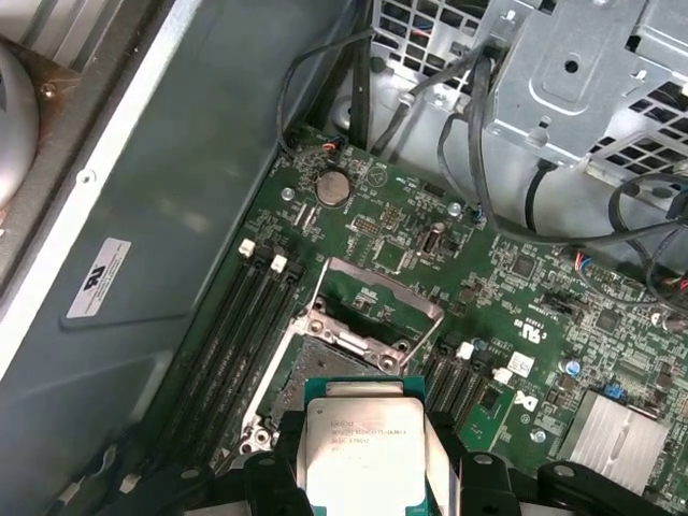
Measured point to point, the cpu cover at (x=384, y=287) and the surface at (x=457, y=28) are 5.6 in apart.
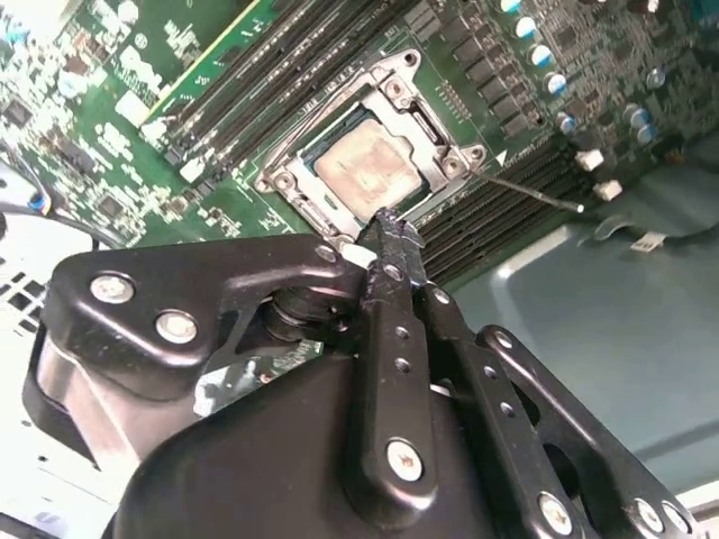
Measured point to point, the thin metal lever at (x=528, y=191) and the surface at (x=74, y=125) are 9.0 in apart.
